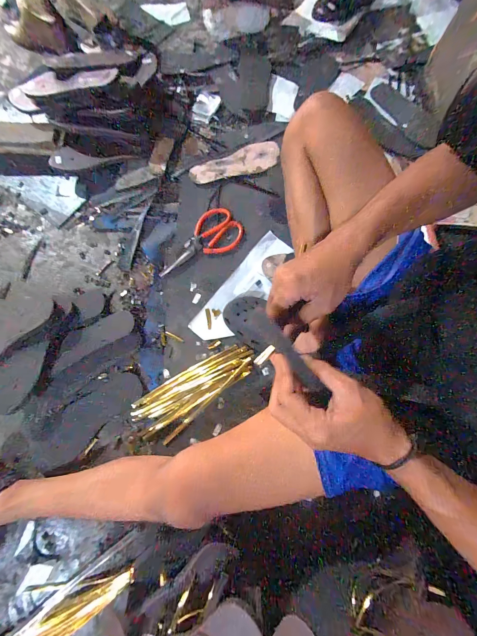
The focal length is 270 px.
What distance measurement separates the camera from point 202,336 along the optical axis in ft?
1.929

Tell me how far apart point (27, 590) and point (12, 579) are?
0.037m

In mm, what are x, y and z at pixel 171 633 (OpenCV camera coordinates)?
(-98, 461, 400)

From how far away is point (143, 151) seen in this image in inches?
26.30

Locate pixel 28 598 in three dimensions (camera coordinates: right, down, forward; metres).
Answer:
(-0.372, 0.497, 0.484)

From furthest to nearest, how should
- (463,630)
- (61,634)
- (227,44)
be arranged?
(227,44), (61,634), (463,630)

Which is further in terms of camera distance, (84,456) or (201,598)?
(84,456)

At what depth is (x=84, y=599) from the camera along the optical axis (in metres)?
0.480

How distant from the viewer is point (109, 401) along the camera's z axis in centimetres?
57.7

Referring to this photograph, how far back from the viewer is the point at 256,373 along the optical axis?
564mm

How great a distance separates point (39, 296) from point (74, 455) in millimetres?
356

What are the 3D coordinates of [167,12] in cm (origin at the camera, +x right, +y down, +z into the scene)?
(-22.6, -96.9, 86.7)

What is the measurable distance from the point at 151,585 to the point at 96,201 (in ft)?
2.608

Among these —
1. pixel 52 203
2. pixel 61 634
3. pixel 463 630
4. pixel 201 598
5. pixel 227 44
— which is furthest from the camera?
pixel 227 44

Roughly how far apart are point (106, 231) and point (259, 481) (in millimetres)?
632

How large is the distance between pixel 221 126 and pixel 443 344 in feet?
2.517

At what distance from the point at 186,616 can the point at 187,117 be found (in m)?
1.052

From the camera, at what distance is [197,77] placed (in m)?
0.778

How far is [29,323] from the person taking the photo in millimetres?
612

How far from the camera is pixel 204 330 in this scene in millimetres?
590

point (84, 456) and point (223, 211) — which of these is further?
point (223, 211)

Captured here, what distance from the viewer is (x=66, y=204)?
679mm

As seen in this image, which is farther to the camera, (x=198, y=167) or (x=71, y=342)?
(x=198, y=167)
